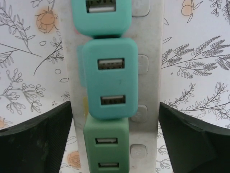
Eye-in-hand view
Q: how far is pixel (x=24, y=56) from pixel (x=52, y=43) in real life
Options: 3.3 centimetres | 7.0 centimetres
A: 3.3 centimetres
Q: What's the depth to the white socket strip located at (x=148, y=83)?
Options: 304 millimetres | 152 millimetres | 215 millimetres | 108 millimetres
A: 108 millimetres
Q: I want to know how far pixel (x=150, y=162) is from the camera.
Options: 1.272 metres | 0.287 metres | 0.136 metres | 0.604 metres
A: 0.136 metres
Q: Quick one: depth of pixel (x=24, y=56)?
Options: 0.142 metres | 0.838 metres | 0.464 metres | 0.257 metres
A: 0.142 metres
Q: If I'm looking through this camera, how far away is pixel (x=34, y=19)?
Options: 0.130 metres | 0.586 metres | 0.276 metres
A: 0.130 metres
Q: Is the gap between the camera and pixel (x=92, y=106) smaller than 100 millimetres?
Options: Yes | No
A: Yes
